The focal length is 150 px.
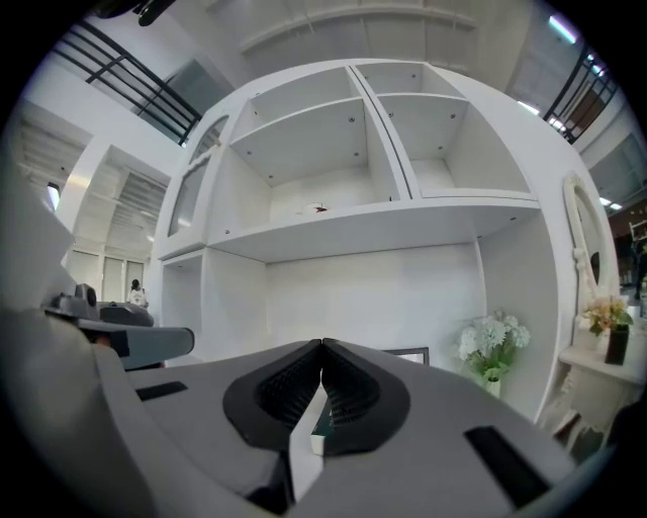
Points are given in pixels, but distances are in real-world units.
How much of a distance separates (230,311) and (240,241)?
18.5 centimetres

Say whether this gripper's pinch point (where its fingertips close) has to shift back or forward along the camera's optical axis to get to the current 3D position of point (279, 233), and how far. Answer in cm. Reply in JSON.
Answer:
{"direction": "forward", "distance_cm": 15.5}

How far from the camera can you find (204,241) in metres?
0.286

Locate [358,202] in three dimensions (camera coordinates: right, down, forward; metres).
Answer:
(0.113, -0.186, 0.471)

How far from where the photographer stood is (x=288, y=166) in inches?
18.81

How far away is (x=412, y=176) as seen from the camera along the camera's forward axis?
19.5 centimetres

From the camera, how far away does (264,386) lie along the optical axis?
0.052m

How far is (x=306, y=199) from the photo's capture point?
0.526 meters

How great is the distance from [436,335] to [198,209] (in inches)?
28.02

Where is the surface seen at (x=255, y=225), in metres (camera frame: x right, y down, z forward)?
(-0.225, -0.116, 0.472)

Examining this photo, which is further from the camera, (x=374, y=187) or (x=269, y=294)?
(x=269, y=294)

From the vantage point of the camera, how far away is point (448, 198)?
17.5 centimetres

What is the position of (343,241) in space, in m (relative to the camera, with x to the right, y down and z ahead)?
(0.043, -0.041, 0.325)

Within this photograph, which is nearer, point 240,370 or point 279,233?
point 240,370

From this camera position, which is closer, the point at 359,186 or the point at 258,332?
the point at 258,332

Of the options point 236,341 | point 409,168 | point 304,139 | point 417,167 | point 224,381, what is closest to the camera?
point 224,381

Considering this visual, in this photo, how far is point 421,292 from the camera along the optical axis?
0.380m

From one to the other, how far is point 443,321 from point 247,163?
78.2cm

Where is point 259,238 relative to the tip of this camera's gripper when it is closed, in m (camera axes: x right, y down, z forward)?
(-0.115, -0.095, 0.171)

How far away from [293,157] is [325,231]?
0.351 meters

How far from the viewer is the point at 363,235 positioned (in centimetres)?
29.3

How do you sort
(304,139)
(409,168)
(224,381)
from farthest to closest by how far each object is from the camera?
(304,139) > (409,168) > (224,381)

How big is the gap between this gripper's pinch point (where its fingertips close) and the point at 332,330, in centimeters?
35.9

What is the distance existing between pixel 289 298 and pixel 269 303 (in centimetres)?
7.9

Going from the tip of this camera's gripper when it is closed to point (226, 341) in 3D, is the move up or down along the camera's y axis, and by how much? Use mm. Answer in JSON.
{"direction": "down", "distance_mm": 142}

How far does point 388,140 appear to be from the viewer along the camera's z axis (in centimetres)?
21.6

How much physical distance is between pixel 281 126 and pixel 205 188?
0.848ft
